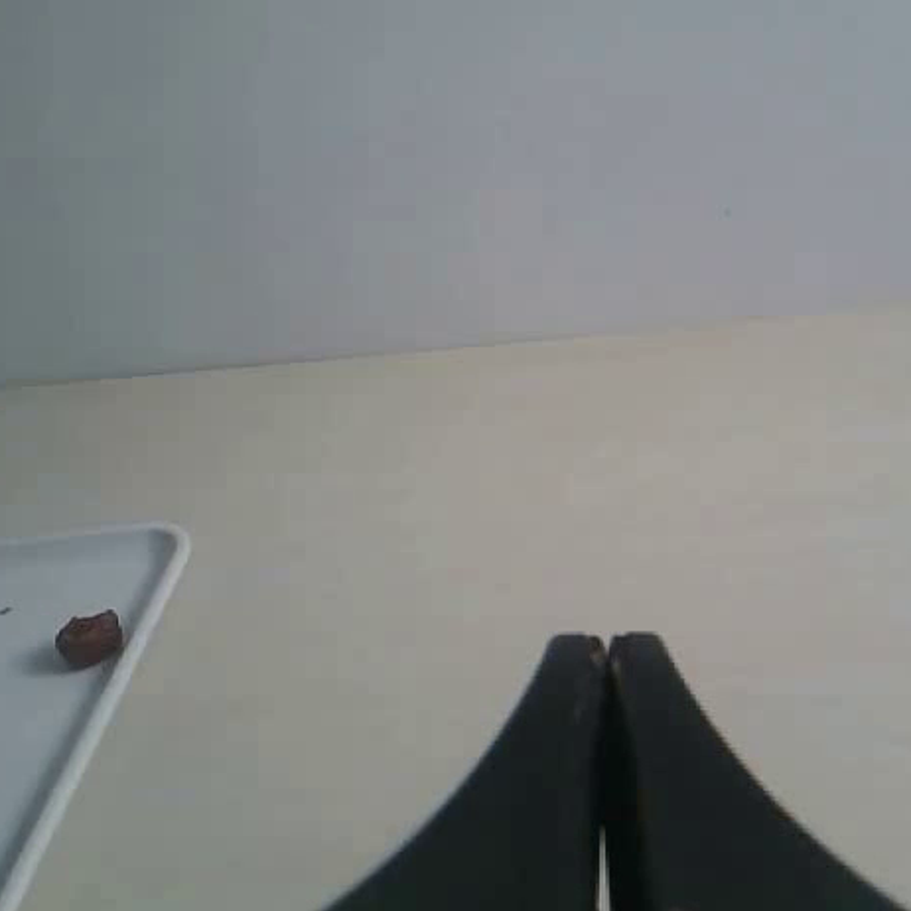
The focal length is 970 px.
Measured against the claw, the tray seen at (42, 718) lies left.
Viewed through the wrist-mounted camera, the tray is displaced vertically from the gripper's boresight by 17.5 cm down.
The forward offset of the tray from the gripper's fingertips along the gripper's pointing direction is 23.7 cm.
